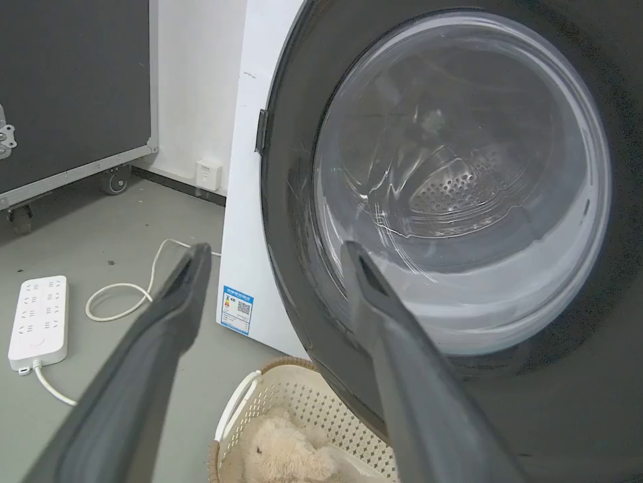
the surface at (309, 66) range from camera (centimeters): 40.8
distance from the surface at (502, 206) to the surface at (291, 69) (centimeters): 33.8
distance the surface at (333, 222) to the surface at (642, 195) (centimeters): 36.1
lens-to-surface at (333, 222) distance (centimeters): 52.6
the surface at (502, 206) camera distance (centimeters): 47.3
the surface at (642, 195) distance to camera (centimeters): 36.7
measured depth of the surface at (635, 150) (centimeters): 36.2
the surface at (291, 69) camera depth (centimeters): 40.8
